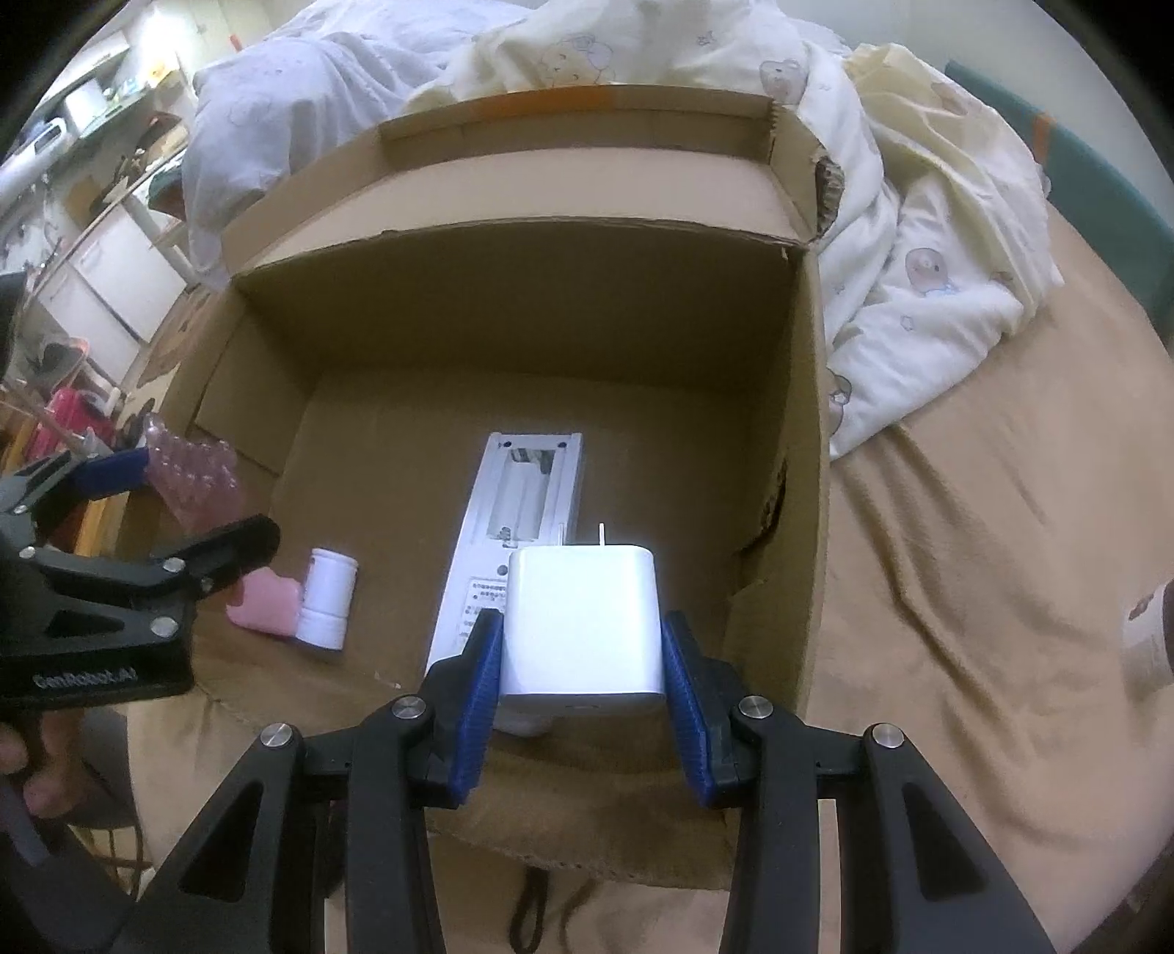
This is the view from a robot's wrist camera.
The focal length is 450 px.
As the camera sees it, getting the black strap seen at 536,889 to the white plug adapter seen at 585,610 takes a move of 2.1 cm to the right, 13.7 cm up and 3.2 cm back.
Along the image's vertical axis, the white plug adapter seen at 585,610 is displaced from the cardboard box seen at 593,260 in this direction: down.
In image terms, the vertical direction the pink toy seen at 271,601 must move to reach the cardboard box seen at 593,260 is up.
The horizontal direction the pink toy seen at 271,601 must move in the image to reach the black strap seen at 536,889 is right.
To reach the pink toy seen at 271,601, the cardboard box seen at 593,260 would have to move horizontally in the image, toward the left.
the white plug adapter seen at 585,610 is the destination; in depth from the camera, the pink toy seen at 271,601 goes closer
